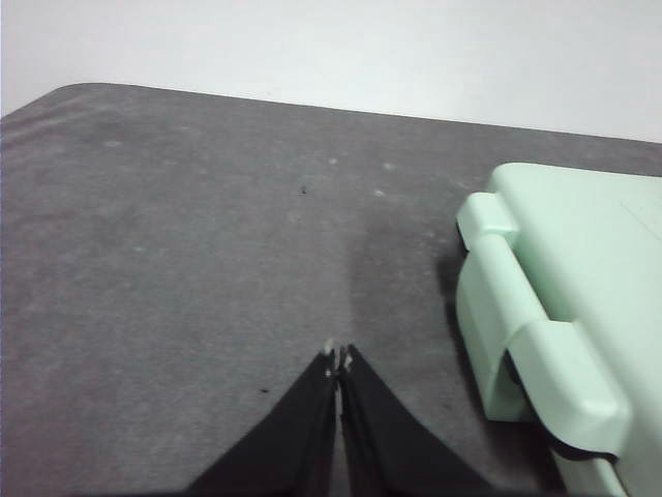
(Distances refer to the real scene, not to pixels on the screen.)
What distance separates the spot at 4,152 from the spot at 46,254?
19.5 cm
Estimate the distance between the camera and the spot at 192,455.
21.9 cm
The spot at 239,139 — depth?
54.7 cm
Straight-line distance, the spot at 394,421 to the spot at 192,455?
17.1 cm
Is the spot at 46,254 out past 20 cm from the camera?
yes
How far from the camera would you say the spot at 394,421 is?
8.2 cm
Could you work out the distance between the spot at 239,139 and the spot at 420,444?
51.4 cm
